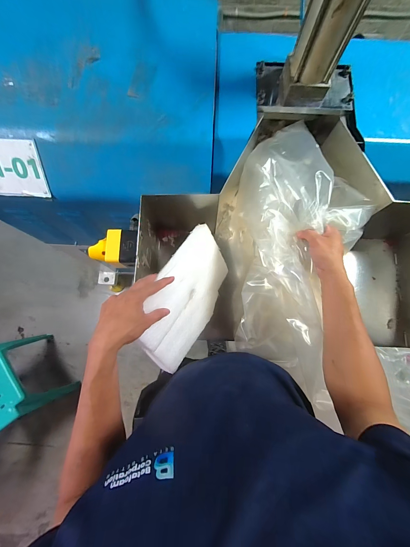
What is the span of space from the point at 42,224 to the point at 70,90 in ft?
1.457

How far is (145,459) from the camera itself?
0.803ft

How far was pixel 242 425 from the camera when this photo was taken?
0.272 m

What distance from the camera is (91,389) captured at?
37.5cm

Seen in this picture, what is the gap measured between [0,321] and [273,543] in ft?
6.683

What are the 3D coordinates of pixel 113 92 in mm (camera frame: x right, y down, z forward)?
(-210, -417, 541)

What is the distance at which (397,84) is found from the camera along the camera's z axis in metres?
0.557

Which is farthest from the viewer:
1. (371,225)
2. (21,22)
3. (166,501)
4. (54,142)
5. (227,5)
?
(227,5)

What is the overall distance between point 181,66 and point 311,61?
0.292 meters

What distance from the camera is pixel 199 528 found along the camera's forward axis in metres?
0.182

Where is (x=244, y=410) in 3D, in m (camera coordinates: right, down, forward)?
(0.049, 0.171, 0.294)

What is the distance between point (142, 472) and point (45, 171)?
2.055 ft

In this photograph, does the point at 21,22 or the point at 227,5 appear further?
the point at 227,5

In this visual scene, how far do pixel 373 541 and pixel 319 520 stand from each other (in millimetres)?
36

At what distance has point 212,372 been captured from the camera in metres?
0.399

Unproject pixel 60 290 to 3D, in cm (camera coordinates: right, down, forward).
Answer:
(-100.8, 11.7, 164.0)

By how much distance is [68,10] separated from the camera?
1.928 feet

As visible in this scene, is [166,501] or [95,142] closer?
[166,501]

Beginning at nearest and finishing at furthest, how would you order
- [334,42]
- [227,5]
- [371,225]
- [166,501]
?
[166,501], [334,42], [371,225], [227,5]

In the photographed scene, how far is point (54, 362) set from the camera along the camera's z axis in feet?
5.071

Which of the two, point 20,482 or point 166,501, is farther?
point 20,482

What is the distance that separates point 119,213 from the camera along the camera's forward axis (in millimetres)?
666

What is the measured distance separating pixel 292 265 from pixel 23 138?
2.117 feet
